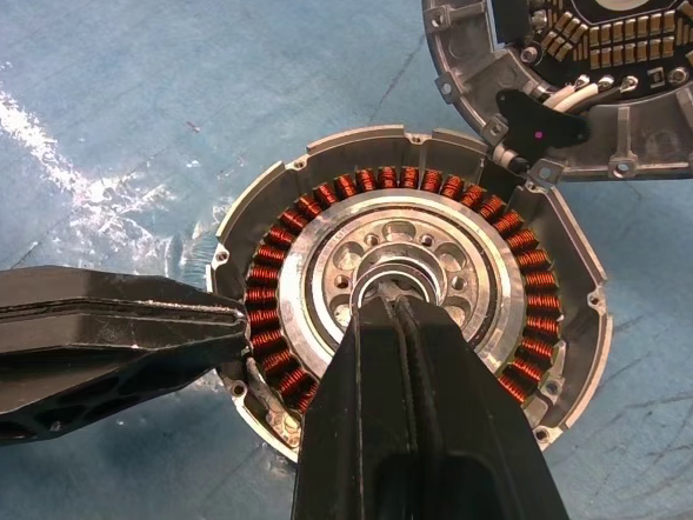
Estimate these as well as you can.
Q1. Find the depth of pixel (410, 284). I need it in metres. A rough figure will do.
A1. Pixel (410, 284) sits 0.12 metres from the camera.

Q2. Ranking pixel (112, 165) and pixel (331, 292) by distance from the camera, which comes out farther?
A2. Ranking pixel (112, 165) and pixel (331, 292) by depth, the farther comes out as pixel (112, 165).

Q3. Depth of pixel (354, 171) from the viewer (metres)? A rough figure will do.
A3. The distance between the lens and pixel (354, 171) is 0.14 metres.

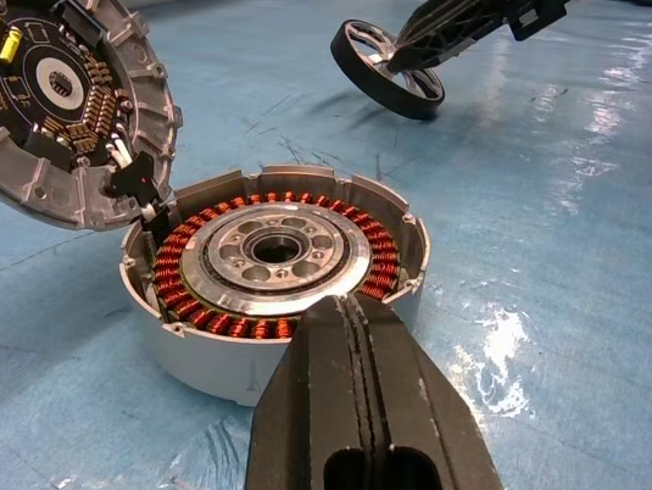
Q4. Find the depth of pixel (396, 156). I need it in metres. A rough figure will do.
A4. Pixel (396, 156) sits 0.28 metres from the camera.

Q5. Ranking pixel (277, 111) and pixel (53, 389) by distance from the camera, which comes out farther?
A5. Ranking pixel (277, 111) and pixel (53, 389) by depth, the farther comes out as pixel (277, 111).

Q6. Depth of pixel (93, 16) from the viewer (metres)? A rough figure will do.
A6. The distance between the lens and pixel (93, 16) is 0.16 metres.

